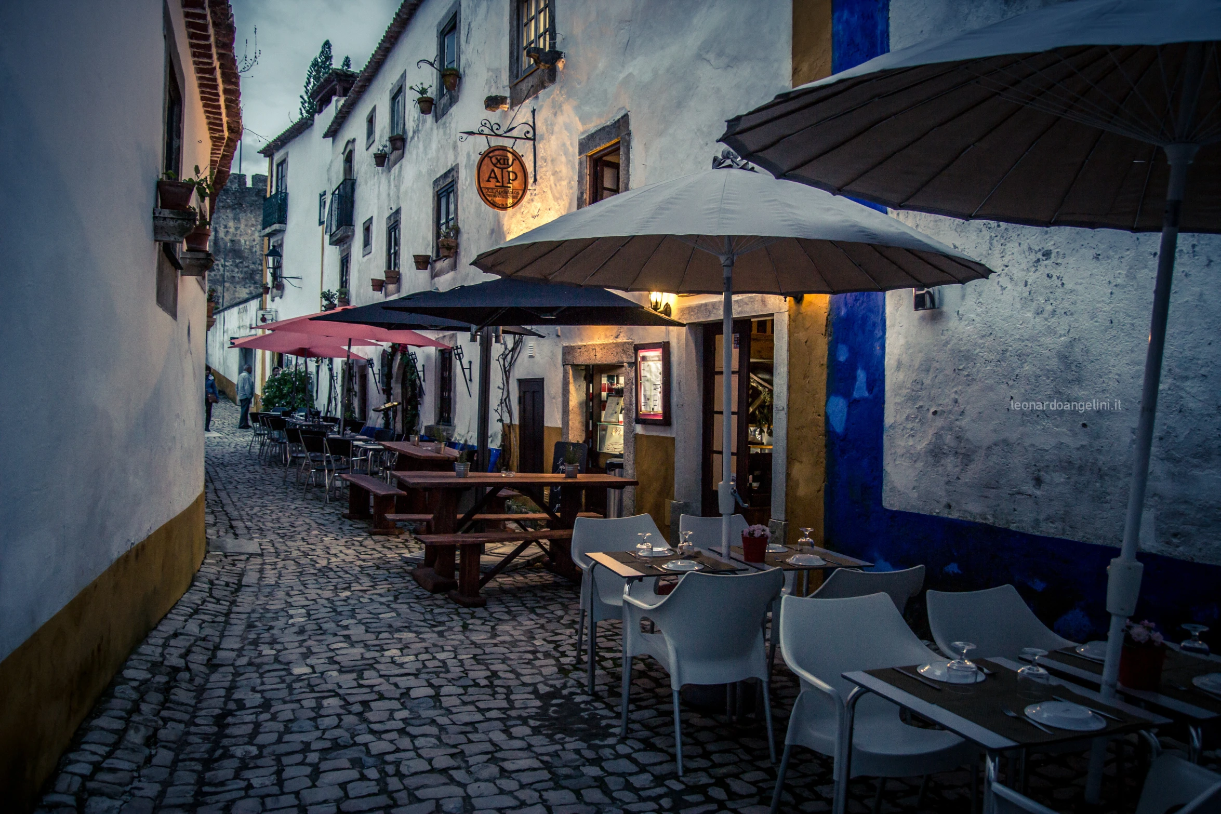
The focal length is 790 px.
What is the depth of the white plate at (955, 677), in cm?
256.6
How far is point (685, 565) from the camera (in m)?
4.117
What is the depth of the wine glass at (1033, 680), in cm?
249.0
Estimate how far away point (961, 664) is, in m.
2.537
